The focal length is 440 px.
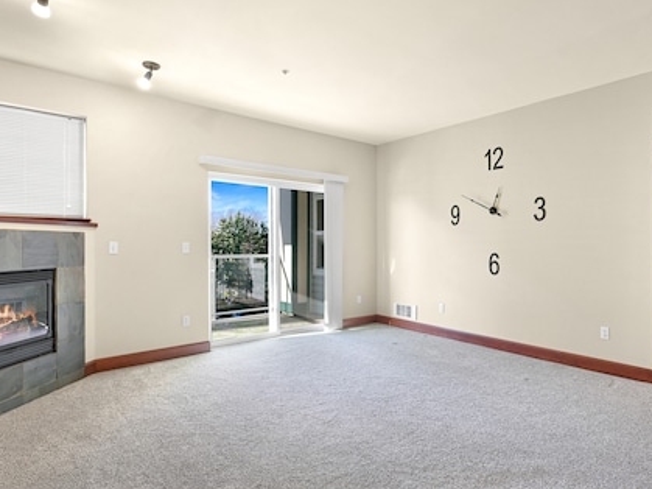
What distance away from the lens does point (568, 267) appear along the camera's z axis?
4037 millimetres

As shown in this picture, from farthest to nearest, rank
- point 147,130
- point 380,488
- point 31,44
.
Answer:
point 147,130 → point 31,44 → point 380,488

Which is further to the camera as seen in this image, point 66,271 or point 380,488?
point 66,271

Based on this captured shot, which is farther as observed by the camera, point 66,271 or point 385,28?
point 66,271

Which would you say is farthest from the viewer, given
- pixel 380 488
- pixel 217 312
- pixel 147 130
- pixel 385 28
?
pixel 217 312

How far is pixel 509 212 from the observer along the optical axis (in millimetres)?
4613

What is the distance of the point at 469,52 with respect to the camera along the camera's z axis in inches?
129

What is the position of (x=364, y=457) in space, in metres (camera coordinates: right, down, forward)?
(0.22, 1.17, 2.39)

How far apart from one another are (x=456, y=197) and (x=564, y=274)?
1.63m

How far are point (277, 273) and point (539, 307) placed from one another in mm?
3103

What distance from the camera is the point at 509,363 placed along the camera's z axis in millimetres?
4112

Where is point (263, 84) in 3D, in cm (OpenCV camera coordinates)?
(-54, -145, 412)

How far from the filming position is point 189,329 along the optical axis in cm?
479

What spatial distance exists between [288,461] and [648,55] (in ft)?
12.5

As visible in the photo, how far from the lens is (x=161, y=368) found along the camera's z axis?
4.32m

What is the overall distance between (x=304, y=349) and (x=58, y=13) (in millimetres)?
3533

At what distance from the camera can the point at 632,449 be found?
7.58 feet

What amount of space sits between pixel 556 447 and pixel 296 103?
382cm

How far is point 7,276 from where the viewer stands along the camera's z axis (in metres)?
3.46

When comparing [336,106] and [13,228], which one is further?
[336,106]

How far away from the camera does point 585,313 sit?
3890mm

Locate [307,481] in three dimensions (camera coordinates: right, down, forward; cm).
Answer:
(-8, 117, 217)

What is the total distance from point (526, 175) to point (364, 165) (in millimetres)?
2477
